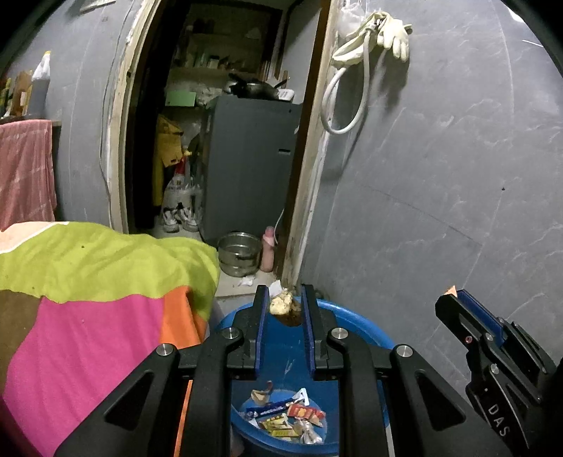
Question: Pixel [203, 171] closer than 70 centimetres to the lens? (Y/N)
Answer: N

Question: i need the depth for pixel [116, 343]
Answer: 11.3 centimetres

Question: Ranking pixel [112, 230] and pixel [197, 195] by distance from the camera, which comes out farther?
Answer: pixel [197, 195]

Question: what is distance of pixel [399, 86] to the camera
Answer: 48.6 centimetres

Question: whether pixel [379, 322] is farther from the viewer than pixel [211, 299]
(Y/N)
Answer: Y

